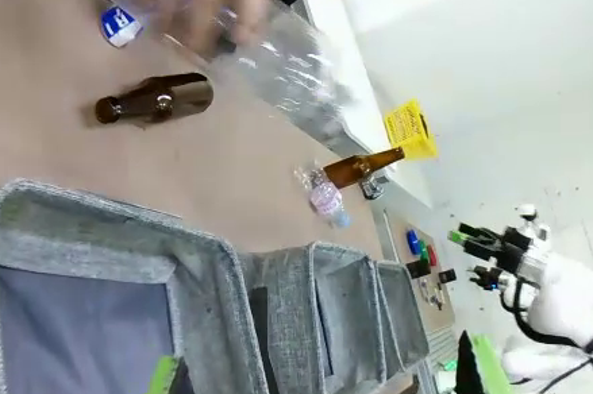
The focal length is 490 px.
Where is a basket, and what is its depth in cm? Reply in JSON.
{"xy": [407, 128], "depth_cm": 241.8}
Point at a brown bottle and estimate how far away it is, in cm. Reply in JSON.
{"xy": [161, 99], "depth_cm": 50.4}
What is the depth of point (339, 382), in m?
0.720
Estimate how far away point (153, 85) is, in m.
0.500
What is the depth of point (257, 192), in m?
0.743
